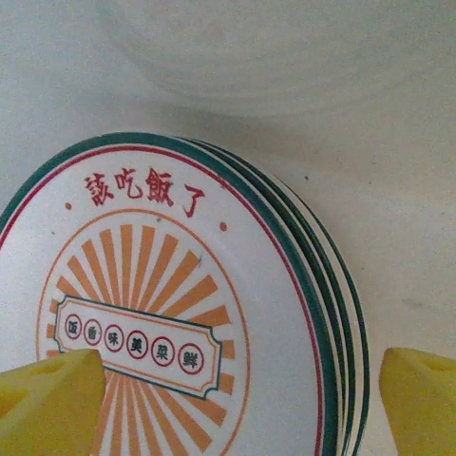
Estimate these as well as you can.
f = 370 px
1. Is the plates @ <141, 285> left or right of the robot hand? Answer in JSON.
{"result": "left"}
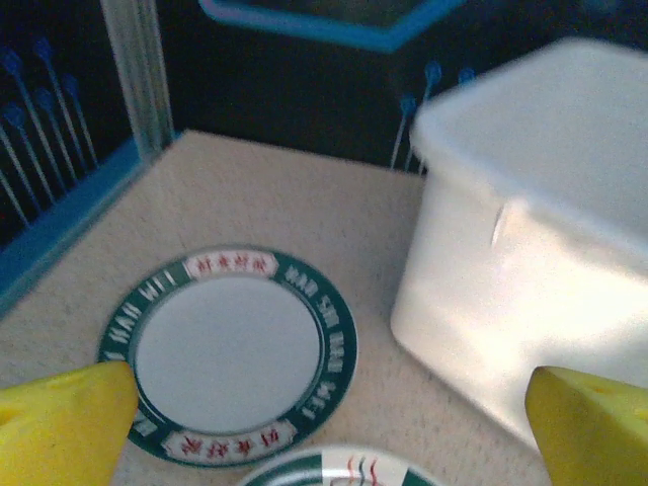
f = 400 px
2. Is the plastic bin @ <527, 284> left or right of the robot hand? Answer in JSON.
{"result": "right"}
